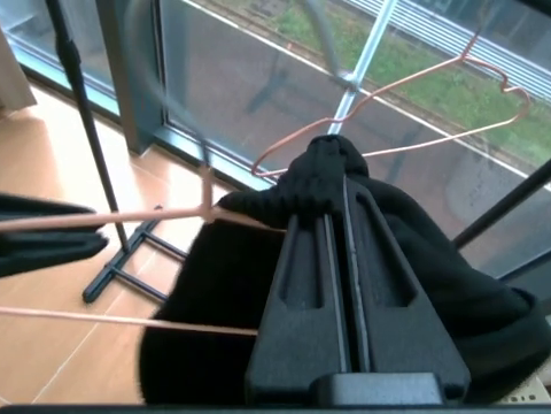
Operator: Report the point-to-point distance between the point at (116, 306) and the point at (46, 336). Answer in meters. Use a full sentence.
Robot: The real-world distance between the point at (116, 306) and the point at (46, 336) is approximately 0.20 m.
Operator: Can you tell how far the point at (116, 306) is from the camera (meters)? Use a full sentence.
Robot: The camera is separated from the point at (116, 306) by 1.20 m.
Operator: How far into the scene is the point at (498, 267), counting from the camera (meters)? Use a full sentence.
Robot: The point at (498, 267) appears at a camera distance of 1.29 m.
